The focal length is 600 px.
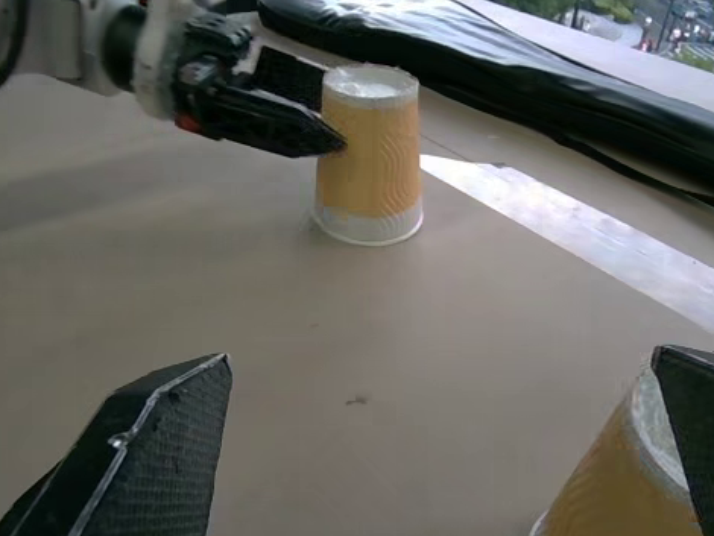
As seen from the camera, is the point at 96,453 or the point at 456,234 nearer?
the point at 96,453

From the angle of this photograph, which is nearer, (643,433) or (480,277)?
(643,433)

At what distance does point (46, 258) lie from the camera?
0.347 metres

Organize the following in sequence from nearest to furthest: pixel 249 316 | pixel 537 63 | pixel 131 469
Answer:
pixel 131 469, pixel 249 316, pixel 537 63

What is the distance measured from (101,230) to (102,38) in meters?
0.109

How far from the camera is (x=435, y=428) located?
0.253 m

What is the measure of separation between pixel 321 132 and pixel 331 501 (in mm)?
197

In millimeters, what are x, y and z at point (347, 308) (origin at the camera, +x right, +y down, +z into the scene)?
(-5, 22, 318)

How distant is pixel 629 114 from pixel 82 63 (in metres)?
0.379

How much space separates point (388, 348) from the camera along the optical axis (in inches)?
11.57

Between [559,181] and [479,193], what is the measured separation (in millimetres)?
67

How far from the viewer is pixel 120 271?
339 millimetres

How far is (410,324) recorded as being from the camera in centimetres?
30.9

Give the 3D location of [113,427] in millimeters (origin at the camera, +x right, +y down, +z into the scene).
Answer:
(-29, 19, 72)

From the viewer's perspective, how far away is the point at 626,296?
12.89 inches

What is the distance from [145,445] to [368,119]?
0.948 ft

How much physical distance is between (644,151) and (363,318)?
28.7cm

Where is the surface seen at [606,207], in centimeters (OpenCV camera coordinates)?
(17.2, -4.2, 40.8)

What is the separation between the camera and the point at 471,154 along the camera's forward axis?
0.469m

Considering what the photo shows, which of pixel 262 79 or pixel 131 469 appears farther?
pixel 262 79

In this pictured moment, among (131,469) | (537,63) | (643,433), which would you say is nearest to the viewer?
(131,469)

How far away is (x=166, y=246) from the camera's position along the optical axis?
0.360 m

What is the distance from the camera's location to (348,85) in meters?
0.345
